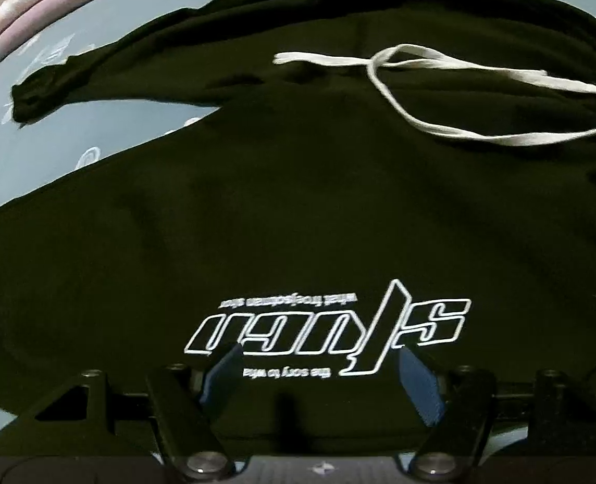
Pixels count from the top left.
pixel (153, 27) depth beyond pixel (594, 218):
27.2 centimeters
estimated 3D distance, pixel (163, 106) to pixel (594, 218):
37.5 centimeters
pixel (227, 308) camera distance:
21.6 centimeters
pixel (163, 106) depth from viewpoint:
36.1 centimeters
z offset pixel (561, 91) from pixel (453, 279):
3.2 centimeters
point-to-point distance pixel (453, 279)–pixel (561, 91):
17.2 centimeters
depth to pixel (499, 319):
16.9 centimeters
